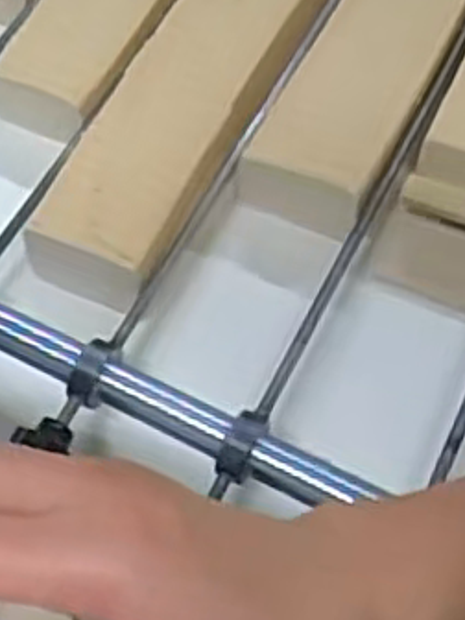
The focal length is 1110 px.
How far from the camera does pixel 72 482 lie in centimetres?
27.0

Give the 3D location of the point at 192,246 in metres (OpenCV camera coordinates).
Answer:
(-0.025, -0.041, 0.710)

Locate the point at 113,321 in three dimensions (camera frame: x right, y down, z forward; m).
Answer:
(-0.073, 0.007, 0.681)

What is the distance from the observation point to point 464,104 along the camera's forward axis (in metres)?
0.69

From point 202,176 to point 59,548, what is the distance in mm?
457

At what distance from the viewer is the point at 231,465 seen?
58.4 centimetres

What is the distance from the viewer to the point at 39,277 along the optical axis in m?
0.68

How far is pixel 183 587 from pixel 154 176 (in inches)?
17.26

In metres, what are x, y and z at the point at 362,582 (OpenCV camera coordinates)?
(0.034, 0.072, 0.303)

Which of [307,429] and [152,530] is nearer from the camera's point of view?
[152,530]

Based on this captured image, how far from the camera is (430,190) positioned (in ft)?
2.19

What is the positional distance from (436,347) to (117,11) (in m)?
0.32

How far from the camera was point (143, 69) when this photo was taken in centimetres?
71.4

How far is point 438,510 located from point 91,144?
0.40 m

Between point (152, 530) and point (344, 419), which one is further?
point (344, 419)

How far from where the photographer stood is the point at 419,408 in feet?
2.17

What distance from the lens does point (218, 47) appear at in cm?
73.9

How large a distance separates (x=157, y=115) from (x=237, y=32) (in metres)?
0.09

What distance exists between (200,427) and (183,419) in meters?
0.01

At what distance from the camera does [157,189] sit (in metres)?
0.67
